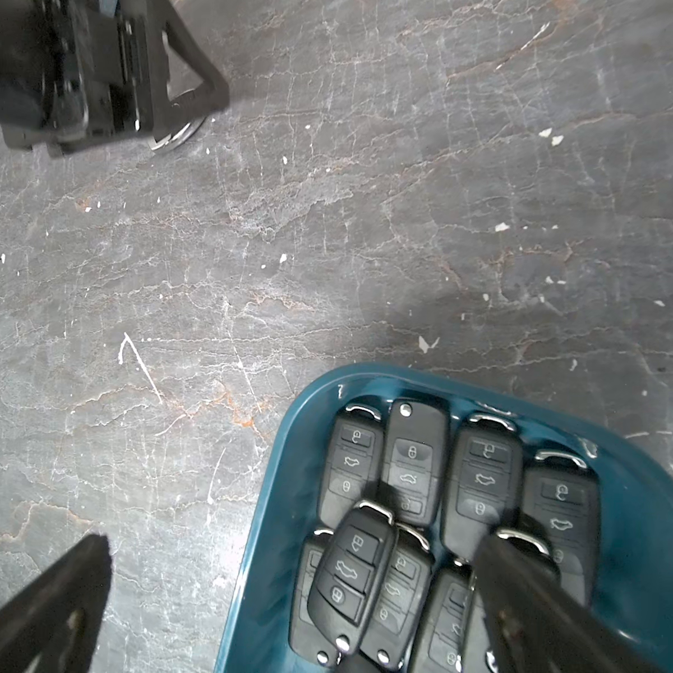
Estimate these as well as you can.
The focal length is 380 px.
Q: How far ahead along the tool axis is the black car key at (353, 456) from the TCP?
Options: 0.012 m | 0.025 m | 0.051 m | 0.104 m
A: 0.104 m
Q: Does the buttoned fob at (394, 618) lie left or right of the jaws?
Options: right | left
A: right
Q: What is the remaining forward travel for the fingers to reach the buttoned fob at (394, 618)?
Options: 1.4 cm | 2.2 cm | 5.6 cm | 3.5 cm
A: 5.6 cm
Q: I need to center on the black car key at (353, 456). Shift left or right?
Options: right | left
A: right
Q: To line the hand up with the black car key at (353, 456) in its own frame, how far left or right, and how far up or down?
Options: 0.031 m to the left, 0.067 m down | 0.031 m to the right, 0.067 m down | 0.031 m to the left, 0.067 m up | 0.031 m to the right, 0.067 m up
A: 0.031 m to the right, 0.067 m down
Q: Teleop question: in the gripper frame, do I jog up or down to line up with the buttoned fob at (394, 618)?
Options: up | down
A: down
